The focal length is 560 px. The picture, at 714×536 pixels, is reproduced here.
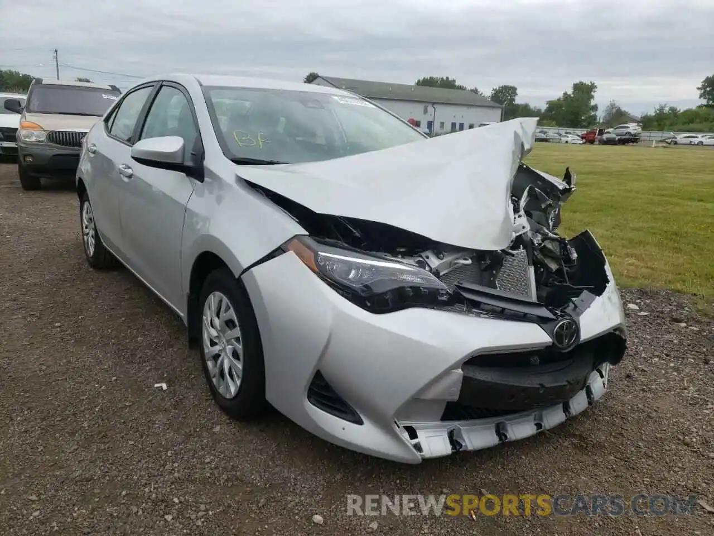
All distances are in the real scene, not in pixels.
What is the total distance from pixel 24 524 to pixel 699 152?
35.5m

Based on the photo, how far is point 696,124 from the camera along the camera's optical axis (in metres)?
69.8

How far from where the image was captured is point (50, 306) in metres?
4.19

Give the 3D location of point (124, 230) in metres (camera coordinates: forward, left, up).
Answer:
(3.87, 1.59, 0.25)

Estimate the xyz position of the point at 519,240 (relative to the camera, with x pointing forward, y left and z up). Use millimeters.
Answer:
(2760, -794, 135)

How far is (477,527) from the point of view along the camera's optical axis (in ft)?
7.06

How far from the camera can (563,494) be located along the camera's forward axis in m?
2.34

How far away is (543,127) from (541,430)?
76489 mm

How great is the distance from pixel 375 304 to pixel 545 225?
5.63 ft

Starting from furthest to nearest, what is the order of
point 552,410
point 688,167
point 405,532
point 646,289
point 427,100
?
point 427,100 > point 688,167 > point 646,289 > point 552,410 > point 405,532

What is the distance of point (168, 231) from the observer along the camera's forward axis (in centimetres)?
313

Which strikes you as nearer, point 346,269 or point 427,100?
point 346,269

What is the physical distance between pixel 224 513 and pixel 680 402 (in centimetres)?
251

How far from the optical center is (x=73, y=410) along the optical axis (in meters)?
2.83

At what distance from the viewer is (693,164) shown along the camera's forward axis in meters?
19.9

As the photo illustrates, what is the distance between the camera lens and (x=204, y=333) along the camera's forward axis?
2852 mm

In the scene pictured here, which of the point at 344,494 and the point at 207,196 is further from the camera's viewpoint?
the point at 207,196

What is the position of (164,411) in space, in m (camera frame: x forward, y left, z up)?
(2.84, 0.97, -0.72)

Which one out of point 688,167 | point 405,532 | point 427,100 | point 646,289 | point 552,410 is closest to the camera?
point 405,532

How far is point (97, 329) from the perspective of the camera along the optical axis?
380 cm

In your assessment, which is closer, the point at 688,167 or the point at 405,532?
the point at 405,532

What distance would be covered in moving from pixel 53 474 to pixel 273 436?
919mm

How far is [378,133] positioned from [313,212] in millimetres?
1567
